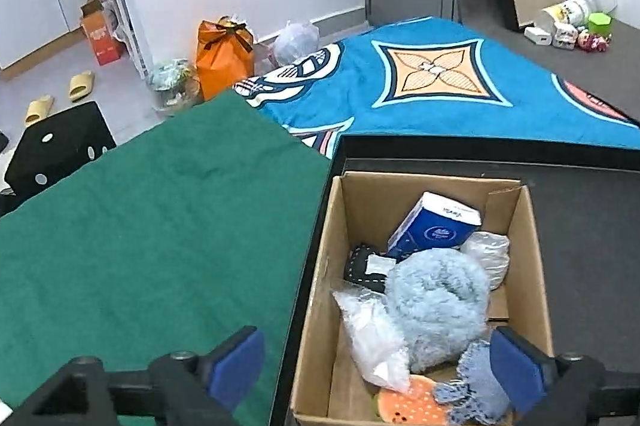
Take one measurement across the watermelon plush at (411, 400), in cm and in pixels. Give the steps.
Actual span ~ 4.2 cm
Opposite edges: (375, 399), (436, 401)
Apparent span = sqrt((436 - 375)**2 + (401 - 399)**2) = 61 px
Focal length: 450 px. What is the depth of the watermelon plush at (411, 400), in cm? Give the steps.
Depth = focal length * actual span / apparent span = 450 * 4.2 / 61 = 31.0 cm
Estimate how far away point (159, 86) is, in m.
1.264
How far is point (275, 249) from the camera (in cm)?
44.3
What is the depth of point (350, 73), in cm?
62.4
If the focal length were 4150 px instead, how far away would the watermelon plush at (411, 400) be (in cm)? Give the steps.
Depth = focal length * actual span / apparent span = 4150 * 4.2 / 61 = 285.7 cm
